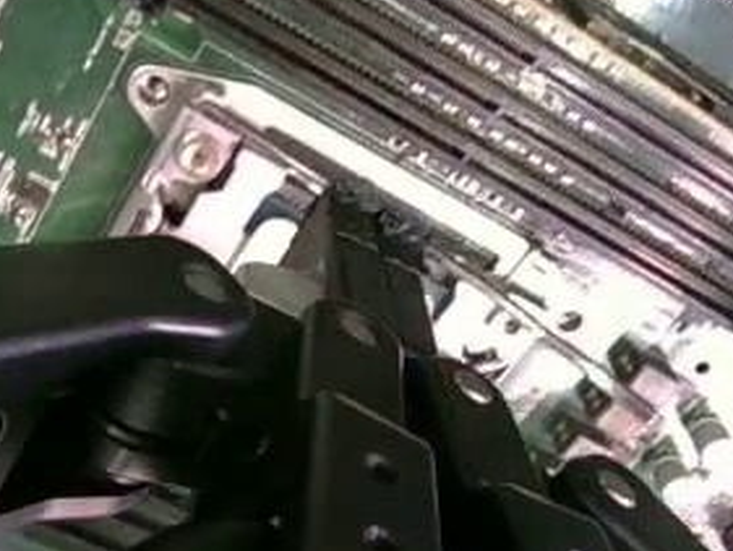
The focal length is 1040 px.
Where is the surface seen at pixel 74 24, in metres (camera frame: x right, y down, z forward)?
(-0.050, -0.043, 0.176)

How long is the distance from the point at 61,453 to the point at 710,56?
0.135 meters

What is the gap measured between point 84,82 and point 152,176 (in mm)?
20

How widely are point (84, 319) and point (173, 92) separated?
9.4 cm

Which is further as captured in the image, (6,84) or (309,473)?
(6,84)

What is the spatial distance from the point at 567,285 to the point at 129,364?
0.123 m

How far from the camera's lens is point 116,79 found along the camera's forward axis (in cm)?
18.2

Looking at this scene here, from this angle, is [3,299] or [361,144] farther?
[361,144]

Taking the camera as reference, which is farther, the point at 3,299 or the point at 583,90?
the point at 583,90

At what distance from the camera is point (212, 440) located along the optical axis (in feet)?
0.357

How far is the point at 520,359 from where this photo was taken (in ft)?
0.702

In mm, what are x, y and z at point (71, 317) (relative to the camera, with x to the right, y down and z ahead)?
(-28, 4, 95)

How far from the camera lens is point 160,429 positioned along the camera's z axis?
0.106 m

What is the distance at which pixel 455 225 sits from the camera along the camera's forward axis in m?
0.198

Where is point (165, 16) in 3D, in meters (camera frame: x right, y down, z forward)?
(-0.035, -0.044, 0.177)

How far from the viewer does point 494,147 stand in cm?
19.2

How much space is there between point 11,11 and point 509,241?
99 mm

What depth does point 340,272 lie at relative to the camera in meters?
0.138

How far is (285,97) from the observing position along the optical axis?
18.5 centimetres

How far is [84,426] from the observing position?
104 millimetres

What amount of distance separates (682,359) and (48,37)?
0.140 meters
